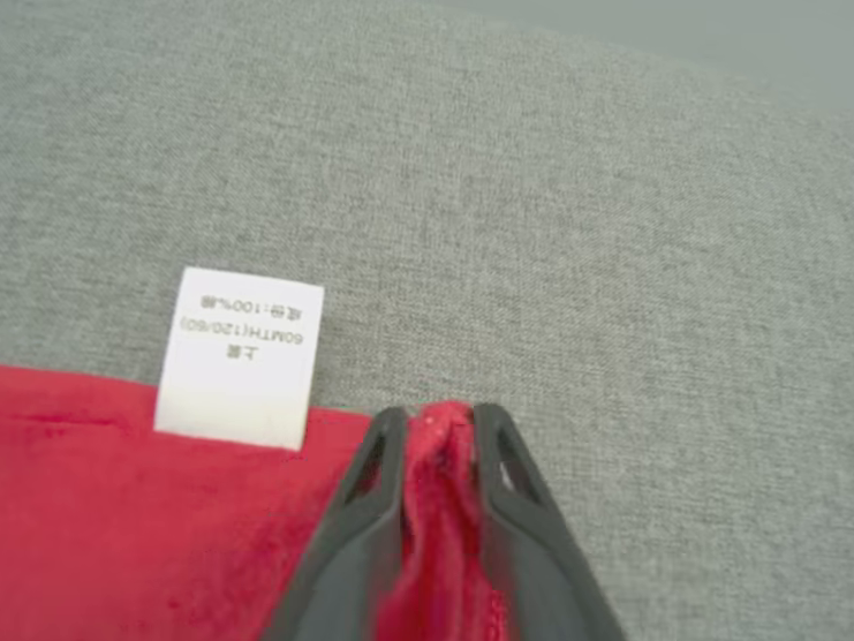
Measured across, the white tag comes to 0.026 metres.
